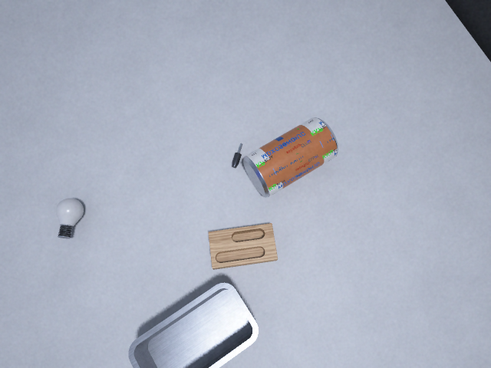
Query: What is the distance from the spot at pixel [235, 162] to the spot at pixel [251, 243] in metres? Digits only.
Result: 0.123
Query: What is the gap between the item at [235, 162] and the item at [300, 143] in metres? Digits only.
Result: 0.016
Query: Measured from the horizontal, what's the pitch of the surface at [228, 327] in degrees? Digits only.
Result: 0
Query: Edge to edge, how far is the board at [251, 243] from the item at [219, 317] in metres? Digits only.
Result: 0.022
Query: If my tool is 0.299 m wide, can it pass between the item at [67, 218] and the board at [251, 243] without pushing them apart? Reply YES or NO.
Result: NO
